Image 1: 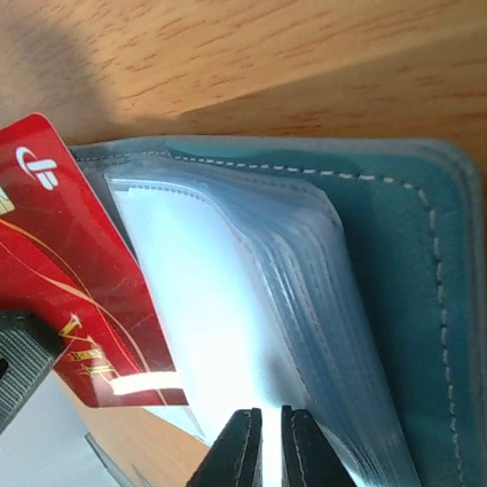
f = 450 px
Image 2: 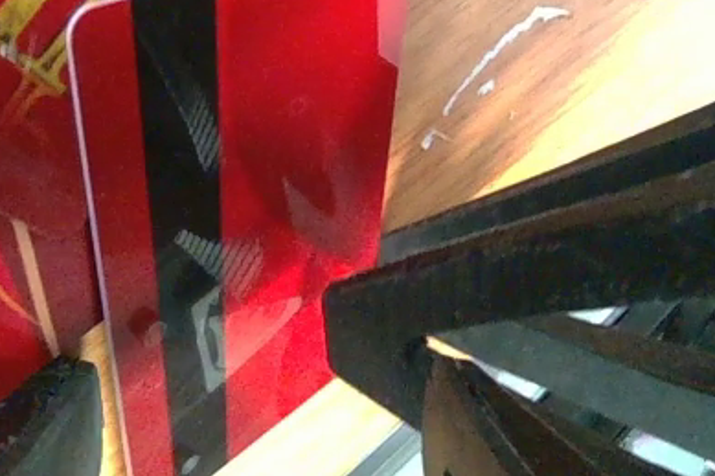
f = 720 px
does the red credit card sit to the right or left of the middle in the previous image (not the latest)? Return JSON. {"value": "left"}
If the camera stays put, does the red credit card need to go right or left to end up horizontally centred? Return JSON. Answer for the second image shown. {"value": "right"}
